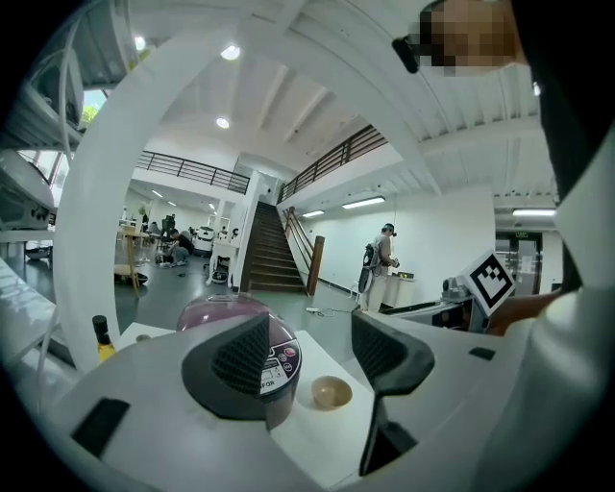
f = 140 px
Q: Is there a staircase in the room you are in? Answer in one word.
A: Yes
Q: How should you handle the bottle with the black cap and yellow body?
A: Grip it gently around its body and keep it upright so that it doesn't tip or spill.
Q: Estimate the distance that separates pixel x=188, y=153 and the rice cooker at pixel x=279, y=348. [meters] Round it. Return JSON.
A: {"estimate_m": 7.8}
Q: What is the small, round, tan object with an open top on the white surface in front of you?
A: A small bowl
Q: Find the distance between pixel x=206, y=151 and pixel x=307, y=157. [meters] Round it. Return JSON.
A: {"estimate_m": 5.0}
Q: Give the 3D distance separating pixel x=252, y=258 and pixel x=311, y=204. [meters] Round it. Return JSON.
A: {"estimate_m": 2.9}
Q: What's the camera depth reading for pixel x=307, y=157 (meters)? Round it. Return JSON.
A: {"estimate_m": 7.2}
